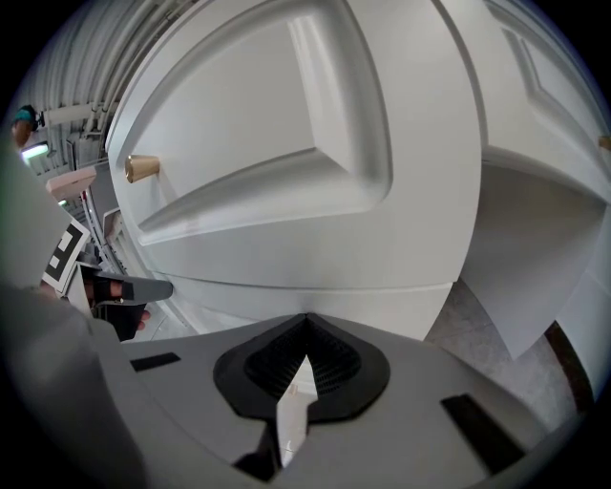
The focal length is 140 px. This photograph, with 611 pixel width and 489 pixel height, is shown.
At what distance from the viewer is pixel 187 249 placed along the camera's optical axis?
4.16 inches

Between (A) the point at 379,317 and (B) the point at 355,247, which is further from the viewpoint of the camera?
(A) the point at 379,317

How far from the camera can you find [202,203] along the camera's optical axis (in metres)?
0.084

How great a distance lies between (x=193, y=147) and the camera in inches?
2.49

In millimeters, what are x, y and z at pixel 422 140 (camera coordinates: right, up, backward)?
(50, 45, -44)

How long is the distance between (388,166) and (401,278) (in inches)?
2.27

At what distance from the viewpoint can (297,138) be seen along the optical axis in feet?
0.175

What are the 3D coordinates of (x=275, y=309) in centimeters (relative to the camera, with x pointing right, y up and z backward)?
(-2.5, -5.3, -10.8)

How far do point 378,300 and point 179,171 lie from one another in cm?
15.5

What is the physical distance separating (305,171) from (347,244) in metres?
0.039

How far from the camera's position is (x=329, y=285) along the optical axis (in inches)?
3.28

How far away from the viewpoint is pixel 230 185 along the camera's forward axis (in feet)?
0.238

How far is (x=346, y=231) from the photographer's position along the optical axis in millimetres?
66

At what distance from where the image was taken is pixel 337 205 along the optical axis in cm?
6.3

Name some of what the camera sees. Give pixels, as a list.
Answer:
- knob [141,168]

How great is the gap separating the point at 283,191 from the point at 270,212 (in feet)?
0.042

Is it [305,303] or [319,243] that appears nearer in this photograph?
[319,243]
